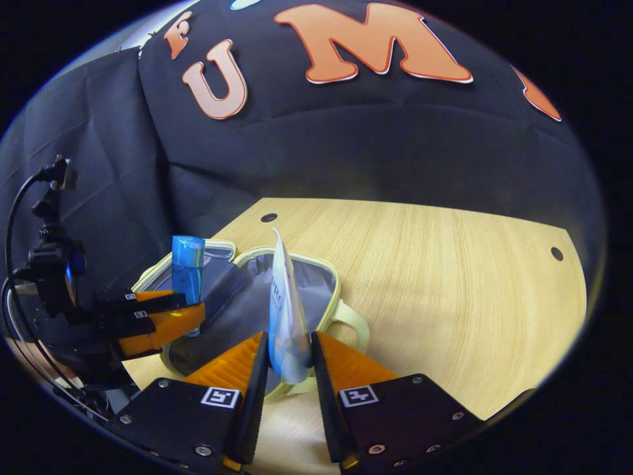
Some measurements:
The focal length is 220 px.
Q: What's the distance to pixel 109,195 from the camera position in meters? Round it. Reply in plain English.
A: In this image, the depth of pixel 109,195 is roughly 0.53 meters.
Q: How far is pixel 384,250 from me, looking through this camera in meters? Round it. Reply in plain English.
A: The distance from the camera to pixel 384,250 comes out to 0.42 meters.
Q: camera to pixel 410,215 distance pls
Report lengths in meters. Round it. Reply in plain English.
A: The z-distance from the camera to pixel 410,215 is 0.50 meters.
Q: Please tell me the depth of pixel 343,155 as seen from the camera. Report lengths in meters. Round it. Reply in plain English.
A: The estimated depth of pixel 343,155 from the camera is 0.48 meters.
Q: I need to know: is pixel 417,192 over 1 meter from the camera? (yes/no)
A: No.
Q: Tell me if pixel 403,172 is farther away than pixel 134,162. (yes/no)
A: No.
